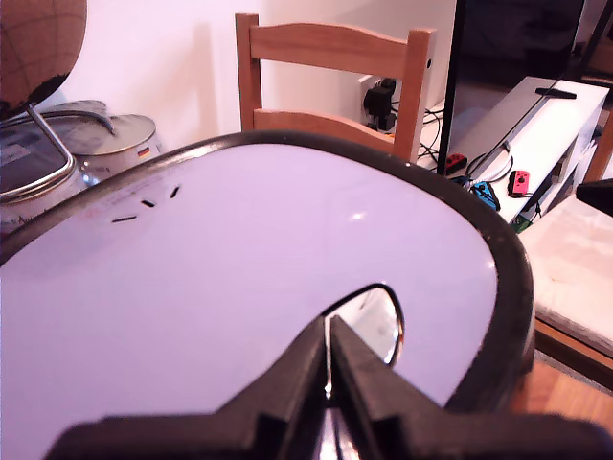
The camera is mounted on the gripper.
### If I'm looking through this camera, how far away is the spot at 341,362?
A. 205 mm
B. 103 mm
B

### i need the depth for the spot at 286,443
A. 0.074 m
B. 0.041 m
A

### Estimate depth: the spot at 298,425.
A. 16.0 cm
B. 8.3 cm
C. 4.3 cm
B

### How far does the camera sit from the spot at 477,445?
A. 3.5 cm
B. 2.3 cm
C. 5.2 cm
C

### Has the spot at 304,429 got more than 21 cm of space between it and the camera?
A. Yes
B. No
B

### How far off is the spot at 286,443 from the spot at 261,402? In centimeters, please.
1.1 cm

